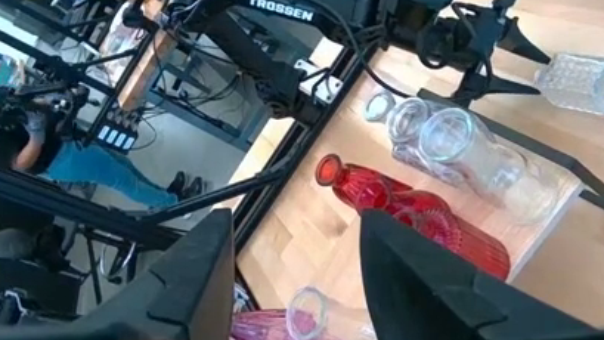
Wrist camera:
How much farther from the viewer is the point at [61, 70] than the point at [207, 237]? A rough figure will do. Roughly 2.1 metres
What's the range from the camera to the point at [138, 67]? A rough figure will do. Roughly 2.0 metres
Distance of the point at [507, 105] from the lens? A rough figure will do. Roughly 0.7 metres
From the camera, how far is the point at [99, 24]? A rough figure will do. Roughly 2.6 metres
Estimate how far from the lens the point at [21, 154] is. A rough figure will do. Roughly 2.1 metres
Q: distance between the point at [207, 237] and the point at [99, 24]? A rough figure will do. Roughly 2.9 metres
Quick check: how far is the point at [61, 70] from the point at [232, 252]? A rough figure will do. Roughly 2.5 metres
